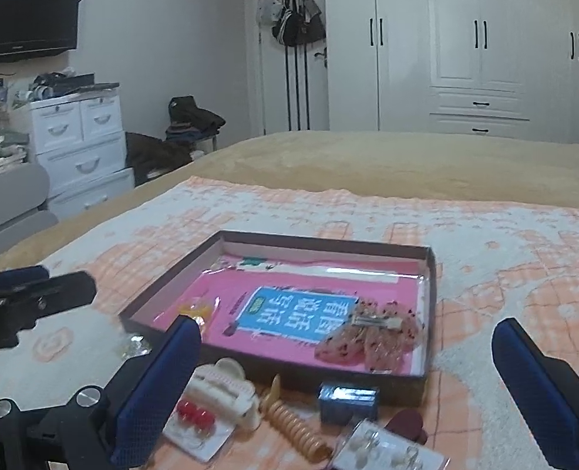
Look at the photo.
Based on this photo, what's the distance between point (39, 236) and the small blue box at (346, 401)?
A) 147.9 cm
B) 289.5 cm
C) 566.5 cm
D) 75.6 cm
D)
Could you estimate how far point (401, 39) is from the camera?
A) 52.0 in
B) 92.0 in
B)
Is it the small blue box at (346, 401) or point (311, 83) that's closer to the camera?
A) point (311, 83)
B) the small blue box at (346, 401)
B)
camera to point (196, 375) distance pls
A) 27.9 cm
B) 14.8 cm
A)
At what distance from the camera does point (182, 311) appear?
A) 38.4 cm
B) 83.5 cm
A)
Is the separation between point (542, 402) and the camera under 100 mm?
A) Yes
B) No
A)
